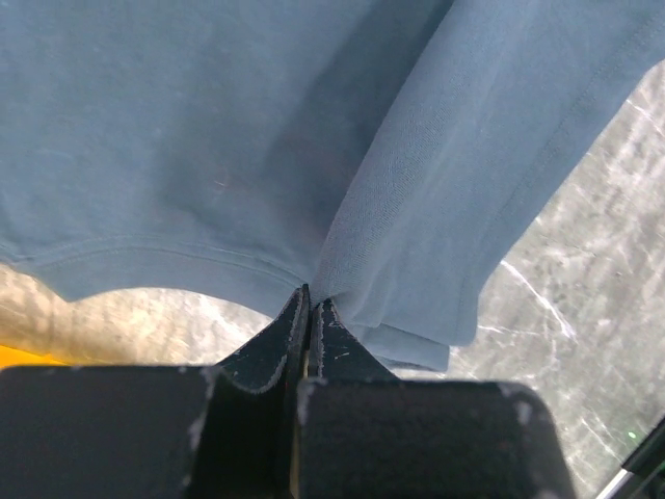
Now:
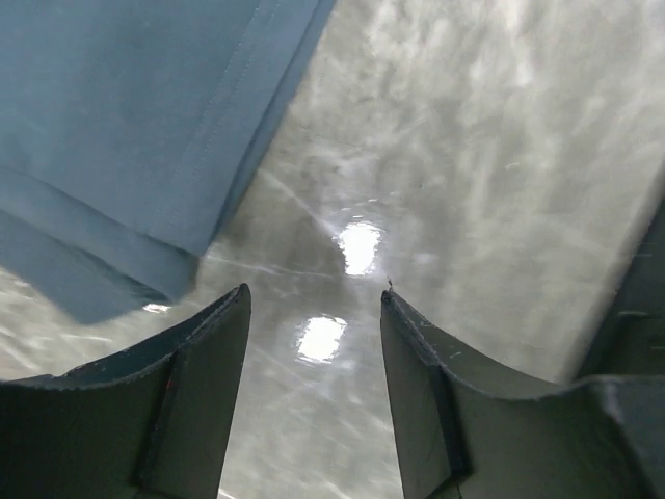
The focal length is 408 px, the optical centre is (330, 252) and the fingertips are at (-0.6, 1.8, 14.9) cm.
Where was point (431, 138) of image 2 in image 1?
[633, 242]
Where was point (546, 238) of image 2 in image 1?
out of view
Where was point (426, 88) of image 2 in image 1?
[640, 206]
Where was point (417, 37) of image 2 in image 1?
[644, 169]
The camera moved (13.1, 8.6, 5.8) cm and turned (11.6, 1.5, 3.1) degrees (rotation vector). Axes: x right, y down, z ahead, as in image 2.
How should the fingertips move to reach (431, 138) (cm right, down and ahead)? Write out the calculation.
In image 1: (633, 242)
Lens distortion: small
With the camera's turn undone = (633, 242) rotated by (-11.6, -1.5, -3.1) degrees = (621, 309)
Parallax in x = 621 − 431 = 190 px
Pixels from centre = 621 − 330 = 291 px
Depth = (focal length × move right − pixels from centre × move ahead) ÷ parallax = (408 × 13.1 − 291 × 5.8) ÷ 190 = (5344.8 − 1687.8) ÷ 190 = 3657 ÷ 190 = 19.2 cm
Right of the camera = (x − centre x) × depth ÷ focal length = (431 − 330) × 19.2 ÷ 408 = 4.8 cm
Down from the camera = (y − centre y) × depth ÷ focal length = (138 − 252) × 19.2 ÷ 408 = -5.4 cm
Offset = (right, down, depth) − fingertips = (4.8, -5.4, 19.2) − (-0.6, 1.8, 14.9) = (5.4, -7.2, 4.3) cm
Between the fingers? no
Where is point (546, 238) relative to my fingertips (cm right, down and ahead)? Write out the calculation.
In image 1: out of view, so can't triangulate
Depth ≈ 20.5 cm
Right of the camera = (x − centre x) × depth ÷ focal length = (546 − 330) × 20.5 ÷ 408 = 10.9 cm
Down from the camera = (y − centre y) × depth ÷ focal length = (238 − 252) × 20.5 ÷ 408 = -0.7 cm
Offset = (right, down, depth) − fingertips = (10.9, -0.7, 20.5) − (-0.6, 1.8, 14.9) = (11.5, -2.5, 5.6) cm
Between the fingers? no
